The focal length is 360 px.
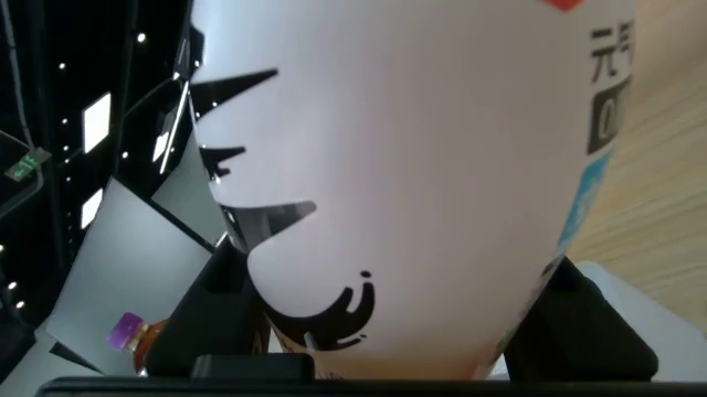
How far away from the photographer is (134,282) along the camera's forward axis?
0.727 meters

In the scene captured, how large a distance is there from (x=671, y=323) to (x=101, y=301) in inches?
36.34

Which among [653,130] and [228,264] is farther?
[653,130]

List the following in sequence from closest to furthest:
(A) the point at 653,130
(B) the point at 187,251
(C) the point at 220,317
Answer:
(C) the point at 220,317
(A) the point at 653,130
(B) the point at 187,251

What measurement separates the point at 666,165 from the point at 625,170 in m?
0.024

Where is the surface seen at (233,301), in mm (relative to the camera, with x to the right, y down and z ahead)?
(-26, 23, 79)

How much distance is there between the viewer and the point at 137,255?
0.687 metres

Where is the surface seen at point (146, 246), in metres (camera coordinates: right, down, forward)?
(-0.383, 0.090, 0.669)

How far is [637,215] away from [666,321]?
74mm

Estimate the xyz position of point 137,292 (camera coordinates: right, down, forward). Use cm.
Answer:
(-44.1, 19.5, 73.7)

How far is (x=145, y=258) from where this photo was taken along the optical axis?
27.00 inches

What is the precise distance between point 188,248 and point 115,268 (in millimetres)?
204

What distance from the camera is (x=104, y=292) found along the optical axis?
0.751 metres

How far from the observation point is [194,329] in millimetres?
72

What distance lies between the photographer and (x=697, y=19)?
0.241m

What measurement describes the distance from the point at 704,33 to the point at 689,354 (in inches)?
8.30

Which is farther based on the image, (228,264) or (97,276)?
(97,276)

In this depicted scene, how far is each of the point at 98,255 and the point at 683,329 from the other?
84.9 centimetres

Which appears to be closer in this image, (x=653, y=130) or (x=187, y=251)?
(x=653, y=130)

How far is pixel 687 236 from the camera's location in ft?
0.589

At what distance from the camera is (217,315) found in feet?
0.246

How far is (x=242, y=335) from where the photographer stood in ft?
0.235

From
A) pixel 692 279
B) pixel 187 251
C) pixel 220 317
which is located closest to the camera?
pixel 220 317
